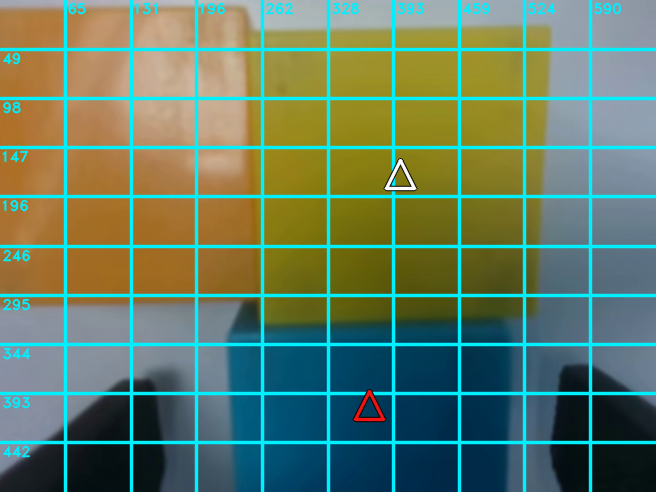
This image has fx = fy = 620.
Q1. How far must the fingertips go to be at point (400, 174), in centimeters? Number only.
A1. 5.1

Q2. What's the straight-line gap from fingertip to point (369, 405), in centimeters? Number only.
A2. 2.6

